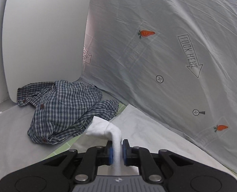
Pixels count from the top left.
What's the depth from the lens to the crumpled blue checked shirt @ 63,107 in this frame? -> ~30.6 cm
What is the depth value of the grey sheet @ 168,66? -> ~40.5 cm
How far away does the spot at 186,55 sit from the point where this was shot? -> ~35.3 cm
